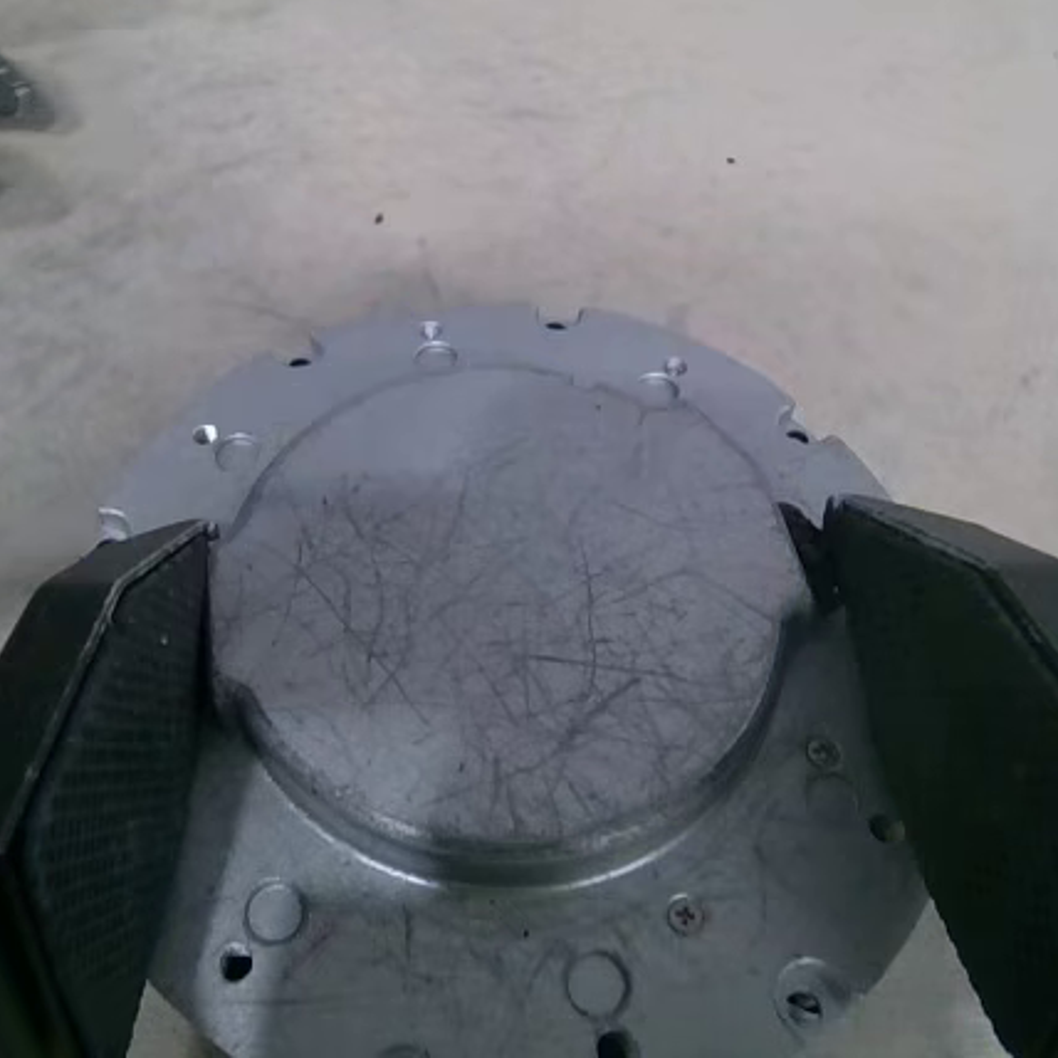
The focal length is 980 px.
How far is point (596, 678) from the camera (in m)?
0.09
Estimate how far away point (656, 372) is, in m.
0.12
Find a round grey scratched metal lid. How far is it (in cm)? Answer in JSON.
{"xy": [540, 792], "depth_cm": 8.1}
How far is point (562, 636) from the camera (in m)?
0.09
